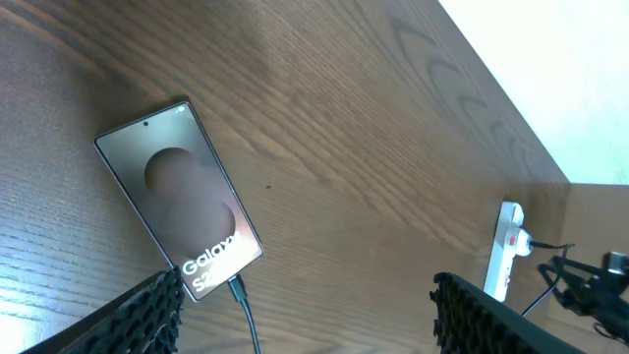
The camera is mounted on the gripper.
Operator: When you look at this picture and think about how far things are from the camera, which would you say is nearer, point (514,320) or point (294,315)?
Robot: point (514,320)
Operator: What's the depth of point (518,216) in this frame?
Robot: 66.9 centimetres
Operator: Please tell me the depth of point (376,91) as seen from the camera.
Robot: 42.6 centimetres
